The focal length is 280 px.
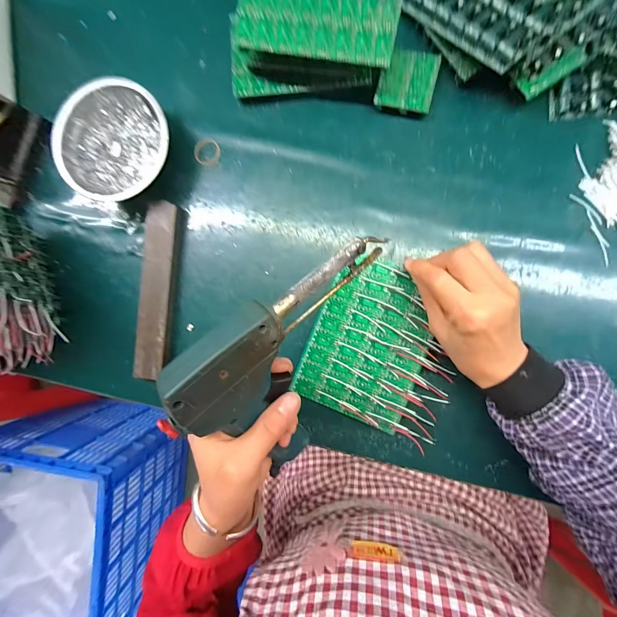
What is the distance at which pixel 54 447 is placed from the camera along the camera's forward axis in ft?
2.817

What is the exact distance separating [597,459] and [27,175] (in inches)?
24.86

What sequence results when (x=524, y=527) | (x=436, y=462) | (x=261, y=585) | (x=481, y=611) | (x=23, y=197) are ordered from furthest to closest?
(x=524, y=527), (x=23, y=197), (x=436, y=462), (x=261, y=585), (x=481, y=611)

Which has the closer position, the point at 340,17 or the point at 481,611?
the point at 481,611

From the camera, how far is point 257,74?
30.4 cm

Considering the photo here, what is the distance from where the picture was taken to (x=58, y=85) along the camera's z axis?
0.335 m

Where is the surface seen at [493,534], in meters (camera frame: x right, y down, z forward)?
(0.224, 0.274, 0.342)

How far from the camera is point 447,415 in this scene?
0.299 metres

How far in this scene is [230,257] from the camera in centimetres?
32.7

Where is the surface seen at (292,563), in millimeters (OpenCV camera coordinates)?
(-13, 205, 227)

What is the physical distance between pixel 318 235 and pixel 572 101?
11.18 inches

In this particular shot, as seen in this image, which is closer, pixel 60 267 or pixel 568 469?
pixel 568 469

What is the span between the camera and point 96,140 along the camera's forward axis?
32.4 cm

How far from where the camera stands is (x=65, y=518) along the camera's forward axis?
0.762m

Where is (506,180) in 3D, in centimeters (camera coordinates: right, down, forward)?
(21.1, -13.6, 30.0)

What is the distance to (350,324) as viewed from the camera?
30.2 cm

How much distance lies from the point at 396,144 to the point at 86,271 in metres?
0.392

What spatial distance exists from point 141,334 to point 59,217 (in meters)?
0.182

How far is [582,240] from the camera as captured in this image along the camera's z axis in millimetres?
292

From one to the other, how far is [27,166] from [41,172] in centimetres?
1.3

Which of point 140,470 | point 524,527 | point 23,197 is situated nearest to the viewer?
point 23,197

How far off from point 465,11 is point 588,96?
14.8 cm

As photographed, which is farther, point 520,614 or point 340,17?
point 340,17
